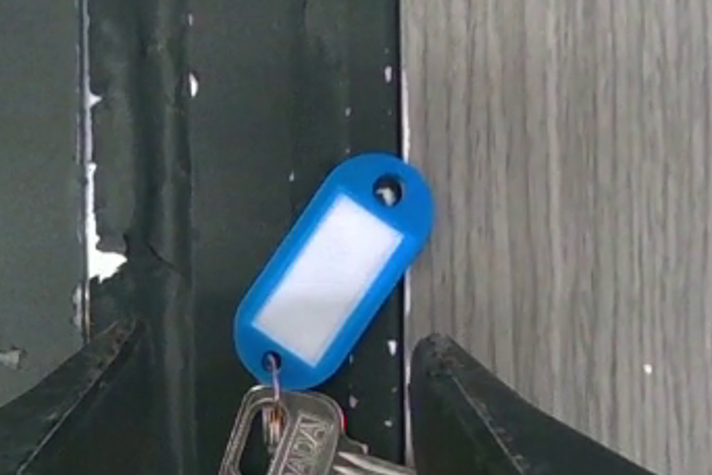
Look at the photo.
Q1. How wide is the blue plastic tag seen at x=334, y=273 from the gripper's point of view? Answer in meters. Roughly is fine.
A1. 0.02

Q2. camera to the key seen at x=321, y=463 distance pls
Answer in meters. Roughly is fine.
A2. 0.17

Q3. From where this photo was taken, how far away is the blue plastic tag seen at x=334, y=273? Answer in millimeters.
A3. 168

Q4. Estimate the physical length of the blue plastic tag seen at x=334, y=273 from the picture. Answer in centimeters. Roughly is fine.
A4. 5

